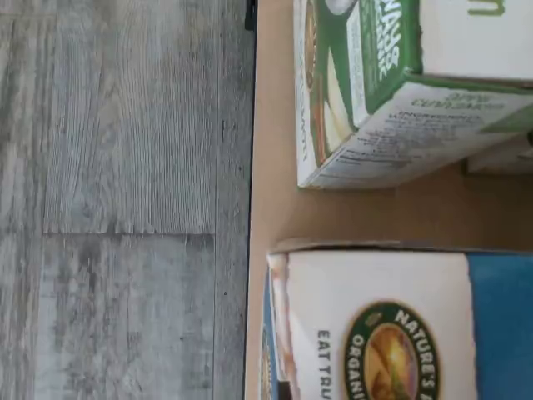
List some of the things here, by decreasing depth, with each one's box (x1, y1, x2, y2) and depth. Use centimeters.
- green and white food box: [467, 132, 533, 175], 27.3 cm
- green and white food box: [294, 0, 533, 188], 13.6 cm

